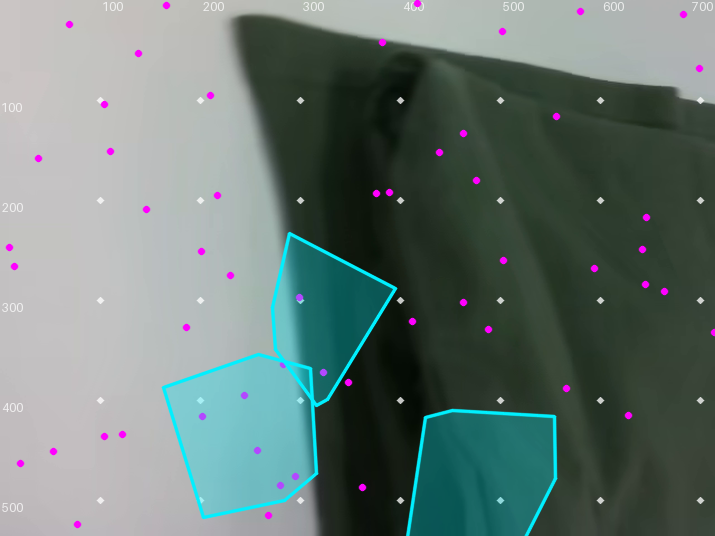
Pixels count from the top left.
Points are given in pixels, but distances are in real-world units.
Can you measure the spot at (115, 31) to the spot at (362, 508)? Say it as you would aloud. sixteen centimetres
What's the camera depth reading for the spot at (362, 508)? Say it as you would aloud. twenty-one centimetres
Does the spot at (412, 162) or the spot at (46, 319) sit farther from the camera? the spot at (412, 162)
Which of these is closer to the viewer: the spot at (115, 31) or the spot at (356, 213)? the spot at (115, 31)
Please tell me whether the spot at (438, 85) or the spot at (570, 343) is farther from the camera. the spot at (570, 343)
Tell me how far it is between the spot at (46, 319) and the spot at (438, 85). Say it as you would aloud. fourteen centimetres
